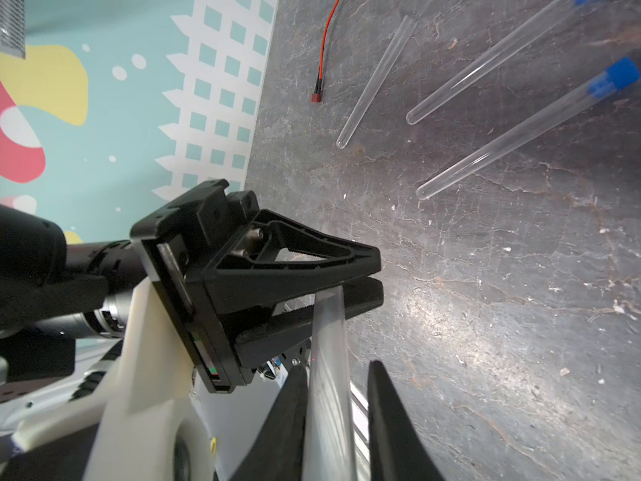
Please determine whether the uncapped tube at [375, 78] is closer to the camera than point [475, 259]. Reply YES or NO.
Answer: NO
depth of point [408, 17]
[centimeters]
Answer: 28.8 centimeters
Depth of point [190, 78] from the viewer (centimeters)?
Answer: 53.6 centimeters
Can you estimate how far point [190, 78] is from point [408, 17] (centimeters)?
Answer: 43.6 centimeters
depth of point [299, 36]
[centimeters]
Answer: 44.7 centimeters
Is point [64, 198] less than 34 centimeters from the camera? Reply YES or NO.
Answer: NO
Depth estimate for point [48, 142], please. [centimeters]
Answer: 46.1 centimeters
